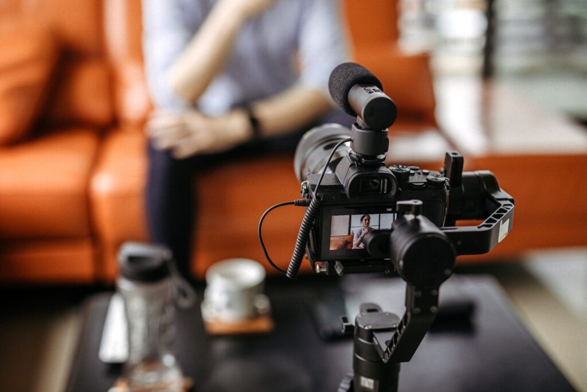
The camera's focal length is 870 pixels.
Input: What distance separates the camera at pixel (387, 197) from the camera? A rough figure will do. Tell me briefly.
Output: Relative to the camera, the camera at pixel (387, 197) sits at a depth of 83 centimetres.
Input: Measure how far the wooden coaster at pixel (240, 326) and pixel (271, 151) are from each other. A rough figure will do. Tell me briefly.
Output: The wooden coaster at pixel (240, 326) and pixel (271, 151) are 56 centimetres apart.
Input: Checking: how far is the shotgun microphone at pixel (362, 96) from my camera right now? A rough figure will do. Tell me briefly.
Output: The shotgun microphone at pixel (362, 96) has a depth from the camera of 81 centimetres.
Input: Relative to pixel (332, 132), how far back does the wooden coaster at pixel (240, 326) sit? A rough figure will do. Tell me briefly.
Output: The wooden coaster at pixel (240, 326) is farther from the camera than pixel (332, 132) by 33 centimetres.
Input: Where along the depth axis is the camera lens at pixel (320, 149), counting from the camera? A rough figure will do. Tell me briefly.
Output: Measured from the camera, the camera lens at pixel (320, 149) is 90 centimetres away.
